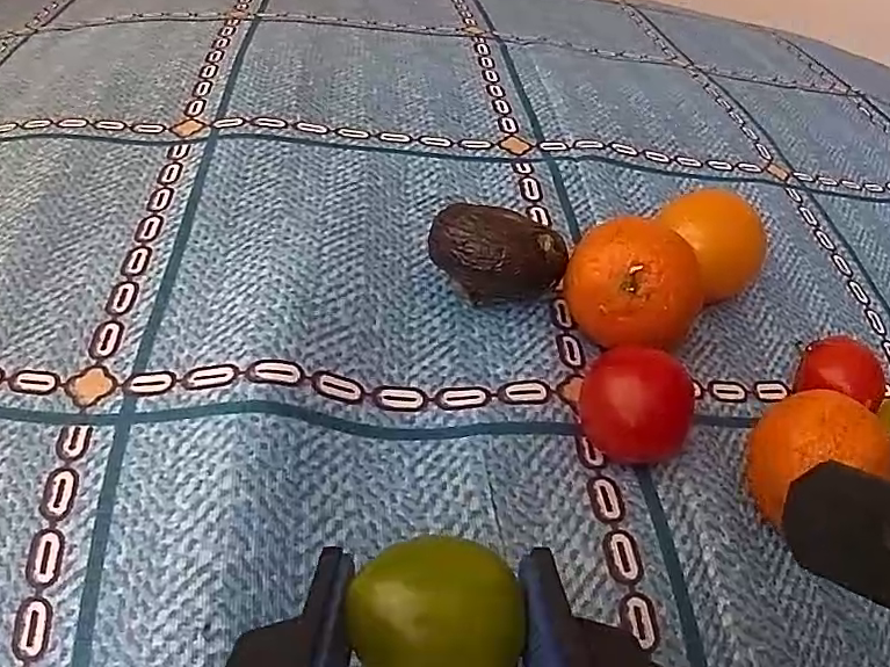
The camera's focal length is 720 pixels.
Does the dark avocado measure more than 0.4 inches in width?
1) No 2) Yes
2)

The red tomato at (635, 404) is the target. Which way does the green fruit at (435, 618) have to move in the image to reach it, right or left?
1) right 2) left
1)

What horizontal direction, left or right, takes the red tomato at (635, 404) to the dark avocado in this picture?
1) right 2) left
2)

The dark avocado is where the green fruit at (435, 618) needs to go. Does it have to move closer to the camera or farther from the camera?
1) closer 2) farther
2)

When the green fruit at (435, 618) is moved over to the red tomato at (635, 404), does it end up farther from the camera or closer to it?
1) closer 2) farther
2)

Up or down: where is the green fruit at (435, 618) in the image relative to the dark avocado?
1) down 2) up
1)

